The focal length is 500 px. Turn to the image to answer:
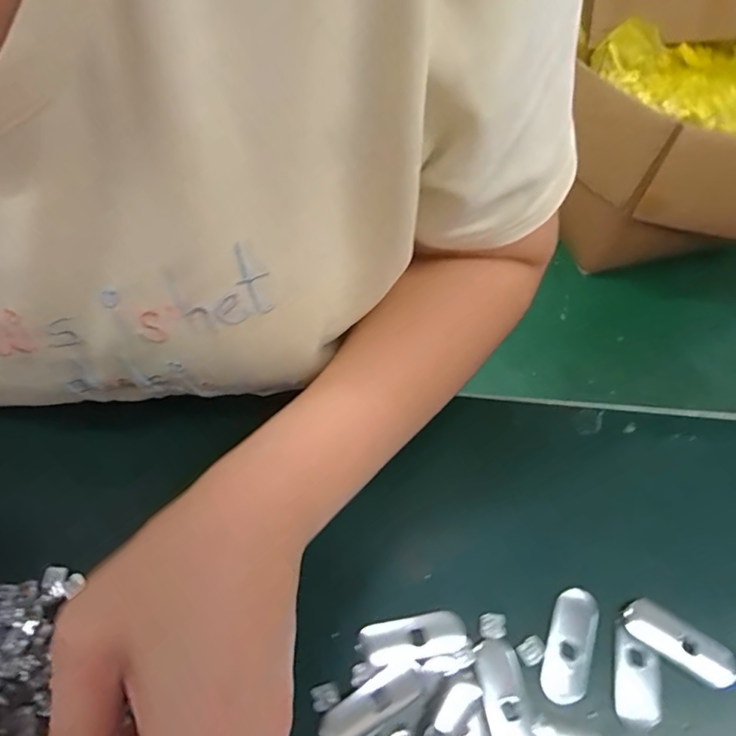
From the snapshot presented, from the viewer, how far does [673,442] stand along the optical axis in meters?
0.301

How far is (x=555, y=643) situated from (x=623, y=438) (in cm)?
12.5

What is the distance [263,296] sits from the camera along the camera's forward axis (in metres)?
0.198

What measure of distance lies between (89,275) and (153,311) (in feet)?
0.085

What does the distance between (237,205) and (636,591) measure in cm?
26.5

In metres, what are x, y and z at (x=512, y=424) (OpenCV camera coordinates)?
(0.088, 0.034, 0.305)

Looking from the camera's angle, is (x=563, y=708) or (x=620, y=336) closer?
(x=563, y=708)

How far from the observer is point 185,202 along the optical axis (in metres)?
0.170

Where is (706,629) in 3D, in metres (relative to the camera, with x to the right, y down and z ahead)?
(0.167, 0.129, 0.248)

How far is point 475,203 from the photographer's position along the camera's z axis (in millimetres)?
205

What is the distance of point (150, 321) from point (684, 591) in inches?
11.40

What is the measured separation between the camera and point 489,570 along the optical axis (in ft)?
0.864

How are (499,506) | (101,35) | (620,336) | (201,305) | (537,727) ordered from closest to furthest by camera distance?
(101,35) < (201,305) < (537,727) < (499,506) < (620,336)

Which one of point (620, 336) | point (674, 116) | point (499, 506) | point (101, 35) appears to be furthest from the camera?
point (620, 336)

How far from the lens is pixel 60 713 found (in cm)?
14.3

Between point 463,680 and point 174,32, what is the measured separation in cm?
27.7

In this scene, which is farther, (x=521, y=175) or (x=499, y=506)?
(x=499, y=506)

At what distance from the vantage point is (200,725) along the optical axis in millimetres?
132

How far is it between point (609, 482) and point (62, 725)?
0.889 feet

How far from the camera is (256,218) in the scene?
178mm

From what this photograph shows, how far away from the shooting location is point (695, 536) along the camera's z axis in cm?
27.4

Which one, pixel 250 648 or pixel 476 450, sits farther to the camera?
pixel 476 450

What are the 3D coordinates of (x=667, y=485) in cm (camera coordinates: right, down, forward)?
(17.2, 6.8, 28.9)
